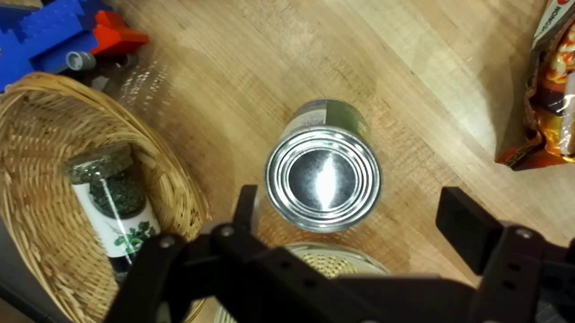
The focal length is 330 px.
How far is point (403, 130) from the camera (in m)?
0.243
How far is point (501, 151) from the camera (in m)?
0.237
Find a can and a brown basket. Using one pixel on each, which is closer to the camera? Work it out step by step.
Can: pixel (322, 179), depth ≈ 18.1 cm
Brown basket: pixel (45, 134), depth ≈ 25.2 cm
Compare the depths: 18.1 < 25.2
Answer: can
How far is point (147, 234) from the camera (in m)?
0.266
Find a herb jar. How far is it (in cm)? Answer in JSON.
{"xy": [119, 207], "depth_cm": 24.9}
